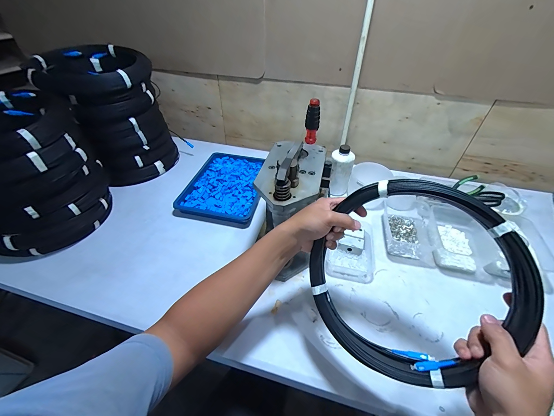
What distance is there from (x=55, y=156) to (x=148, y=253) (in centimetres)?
28.5

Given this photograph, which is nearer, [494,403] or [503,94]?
[494,403]

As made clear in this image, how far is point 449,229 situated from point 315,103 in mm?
511

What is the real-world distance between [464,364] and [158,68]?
1.154m

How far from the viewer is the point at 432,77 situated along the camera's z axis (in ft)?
2.623

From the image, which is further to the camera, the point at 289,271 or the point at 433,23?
the point at 433,23

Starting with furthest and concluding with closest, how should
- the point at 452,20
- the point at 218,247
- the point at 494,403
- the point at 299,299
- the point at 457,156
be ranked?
the point at 457,156 > the point at 452,20 > the point at 218,247 > the point at 299,299 > the point at 494,403

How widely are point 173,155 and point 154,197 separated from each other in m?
0.202

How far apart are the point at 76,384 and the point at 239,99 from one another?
994mm

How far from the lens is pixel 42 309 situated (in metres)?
1.196

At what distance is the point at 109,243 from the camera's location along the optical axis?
62.4 cm

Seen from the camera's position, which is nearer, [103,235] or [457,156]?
[103,235]

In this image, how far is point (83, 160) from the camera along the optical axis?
0.589 metres

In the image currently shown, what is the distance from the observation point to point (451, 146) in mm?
922

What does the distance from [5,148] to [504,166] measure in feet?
4.733

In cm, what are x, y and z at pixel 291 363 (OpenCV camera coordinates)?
(2.7, 28.5, 44.2)

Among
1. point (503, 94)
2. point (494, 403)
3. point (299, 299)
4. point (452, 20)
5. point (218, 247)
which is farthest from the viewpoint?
point (503, 94)

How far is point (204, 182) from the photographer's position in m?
0.807

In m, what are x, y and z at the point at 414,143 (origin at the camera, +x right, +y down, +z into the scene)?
(0.536, -0.251, 0.944)

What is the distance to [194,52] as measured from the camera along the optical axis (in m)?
0.915

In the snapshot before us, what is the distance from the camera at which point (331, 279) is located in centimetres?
57.6

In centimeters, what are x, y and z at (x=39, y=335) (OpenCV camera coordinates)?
(-117.4, 62.9, 119.3)

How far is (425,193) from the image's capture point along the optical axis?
1.141 feet
